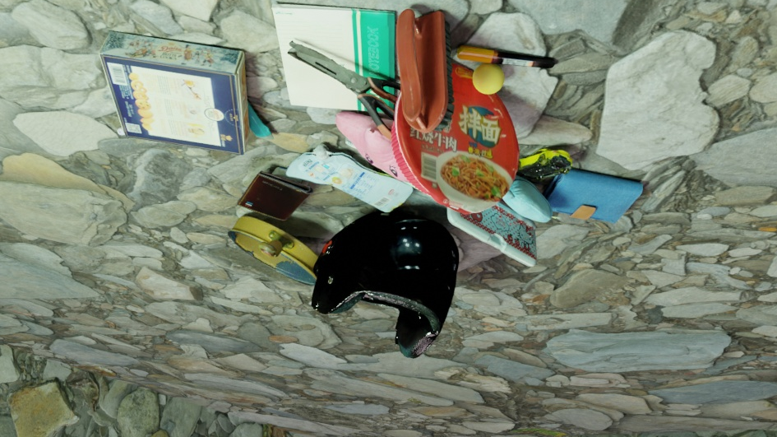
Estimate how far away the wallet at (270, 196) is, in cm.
128.2
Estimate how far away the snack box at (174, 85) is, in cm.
104.8
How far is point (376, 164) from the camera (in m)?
1.188
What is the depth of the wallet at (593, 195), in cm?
119.8
